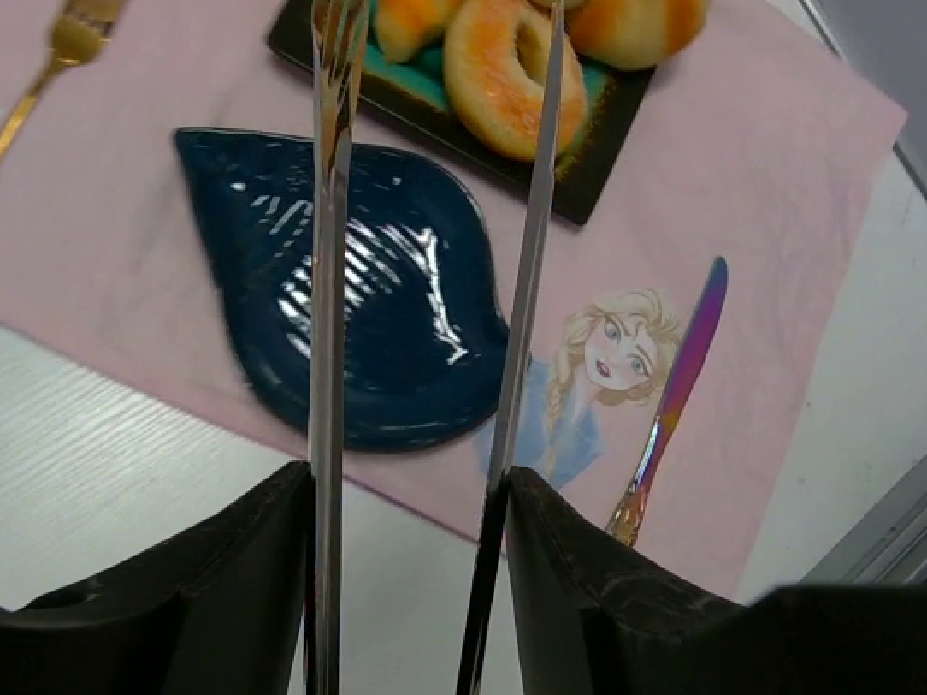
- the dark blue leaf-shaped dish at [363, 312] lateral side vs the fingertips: left
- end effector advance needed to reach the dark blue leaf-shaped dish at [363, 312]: 0.180 m
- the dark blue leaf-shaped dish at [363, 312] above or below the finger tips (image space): above
